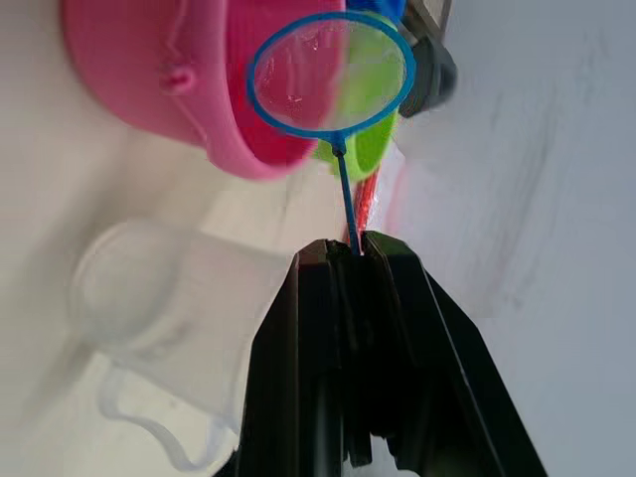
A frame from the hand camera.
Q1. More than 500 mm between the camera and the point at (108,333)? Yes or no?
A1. no

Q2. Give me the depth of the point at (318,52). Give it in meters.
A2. 0.173 m

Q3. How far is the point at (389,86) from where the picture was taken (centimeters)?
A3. 17.2 cm

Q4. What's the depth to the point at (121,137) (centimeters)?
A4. 20.8 cm

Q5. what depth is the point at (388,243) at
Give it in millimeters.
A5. 79 mm

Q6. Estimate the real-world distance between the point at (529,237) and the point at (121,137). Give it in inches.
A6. 26.0 in

